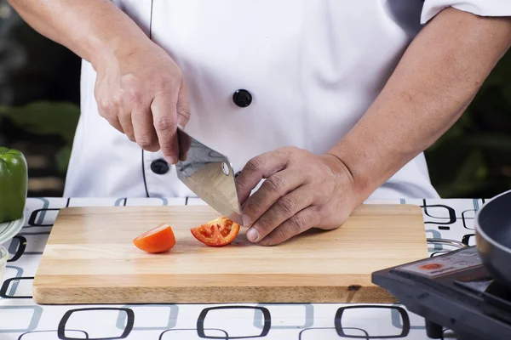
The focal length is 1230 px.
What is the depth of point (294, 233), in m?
1.280
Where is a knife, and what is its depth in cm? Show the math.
Position in the image: (209, 176)
Edge pixels: (177, 128), (243, 224)
Size in pixels = sqrt((243 - 177)**2 + (224 - 128)**2) = 116 px
Physical size ~ 12.1 cm
Depth = focal length * physical size / size in pixels = 1230 * 12.1 / 116 = 128.3 cm
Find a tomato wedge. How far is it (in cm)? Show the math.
Position in the image: (216, 232)
Edge pixels: (192, 234), (238, 229)
Size in pixels = sqrt((238 - 192)**2 + (234 - 229)**2) = 46 px
Physical size ~ 4.9 cm
Depth = focal length * physical size / size in pixels = 1230 * 4.9 / 46 = 131.0 cm
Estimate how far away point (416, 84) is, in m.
1.363
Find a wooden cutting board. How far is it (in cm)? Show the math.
Position in the image: (227, 269)
Edge pixels: (40, 262), (425, 255)
Size in pixels = sqrt((425 - 40)**2 + (262 - 255)**2) = 385 px
Physical size ~ 38.9 cm
Depth = focal length * physical size / size in pixels = 1230 * 38.9 / 385 = 124.3 cm
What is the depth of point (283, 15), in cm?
138.9
